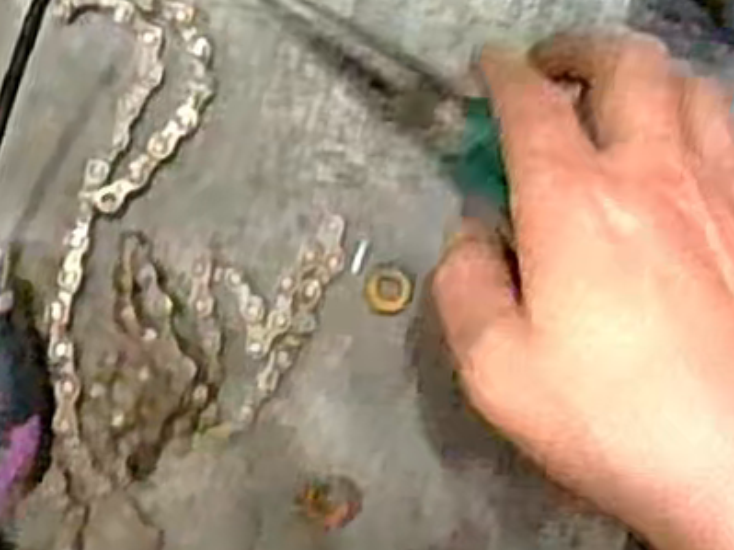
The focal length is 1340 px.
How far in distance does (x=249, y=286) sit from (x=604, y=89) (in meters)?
0.155

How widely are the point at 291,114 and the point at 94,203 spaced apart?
7.3cm

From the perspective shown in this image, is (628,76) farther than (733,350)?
Yes

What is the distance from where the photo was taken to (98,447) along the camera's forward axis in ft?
1.555

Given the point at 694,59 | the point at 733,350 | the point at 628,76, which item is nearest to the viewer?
the point at 733,350

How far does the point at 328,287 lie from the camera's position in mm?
476

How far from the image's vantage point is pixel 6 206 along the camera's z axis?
476 millimetres

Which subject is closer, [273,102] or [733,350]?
[733,350]

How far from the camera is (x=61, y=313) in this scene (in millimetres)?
468

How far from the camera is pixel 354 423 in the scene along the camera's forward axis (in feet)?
1.579

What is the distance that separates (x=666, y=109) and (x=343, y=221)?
14.5 cm

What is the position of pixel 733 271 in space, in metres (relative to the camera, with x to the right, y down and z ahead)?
(0.091, -0.001, 0.330)

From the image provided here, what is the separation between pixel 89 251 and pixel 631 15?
0.205 meters

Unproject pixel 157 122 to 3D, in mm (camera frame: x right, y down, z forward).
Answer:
(-72, -52, 465)

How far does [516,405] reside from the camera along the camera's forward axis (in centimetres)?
32.9

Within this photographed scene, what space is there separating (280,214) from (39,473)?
0.400 feet

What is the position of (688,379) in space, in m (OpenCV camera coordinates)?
(0.075, 0.025, 0.310)

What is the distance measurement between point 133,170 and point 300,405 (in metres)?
0.101

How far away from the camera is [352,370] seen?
18.85 inches

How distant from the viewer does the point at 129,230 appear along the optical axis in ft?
1.548

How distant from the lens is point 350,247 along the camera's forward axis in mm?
469

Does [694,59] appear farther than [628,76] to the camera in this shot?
Yes

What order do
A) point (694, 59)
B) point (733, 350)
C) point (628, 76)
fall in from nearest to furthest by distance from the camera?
1. point (733, 350)
2. point (628, 76)
3. point (694, 59)
